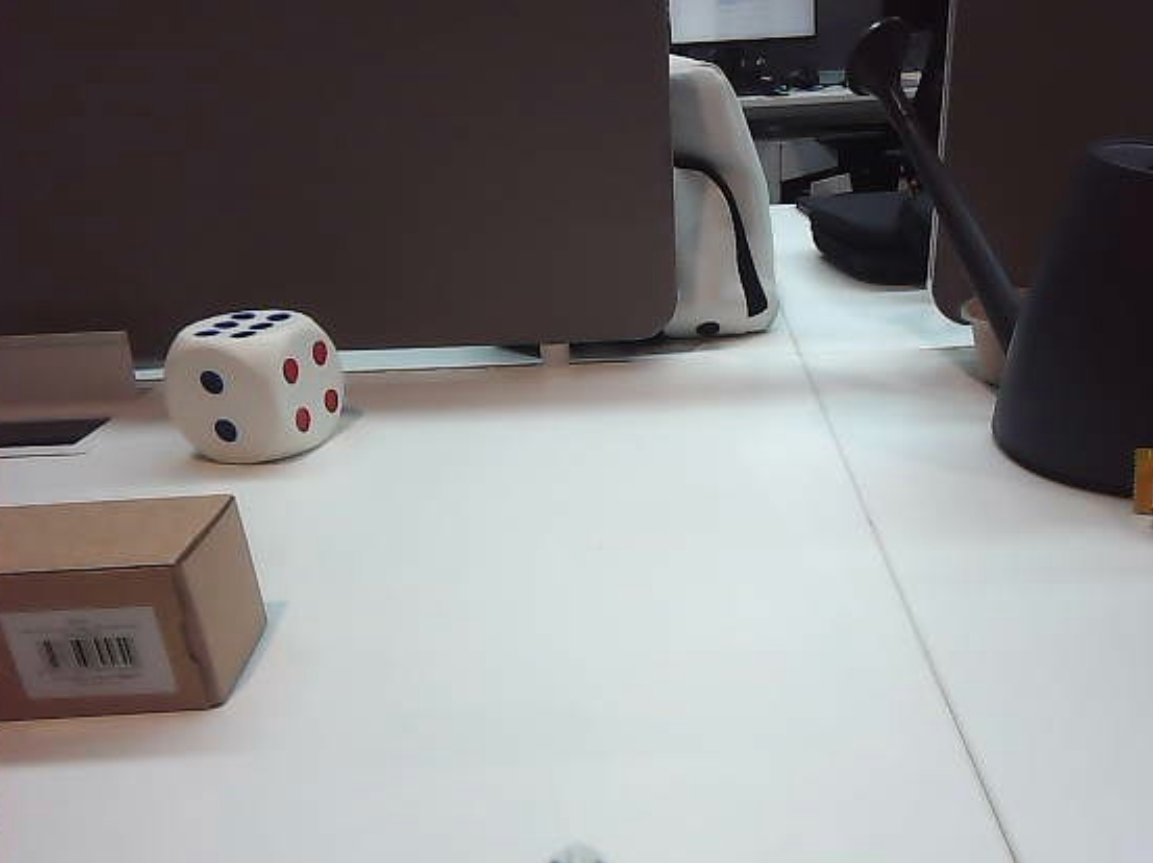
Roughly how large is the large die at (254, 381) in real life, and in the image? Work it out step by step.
Physical size ≈ 10.6 cm
Endpoints: (254, 309), (254, 461)
Apparent size = 461 − 309 = 152 px
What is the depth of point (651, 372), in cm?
76.0
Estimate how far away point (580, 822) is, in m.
0.32
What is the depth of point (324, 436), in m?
0.65
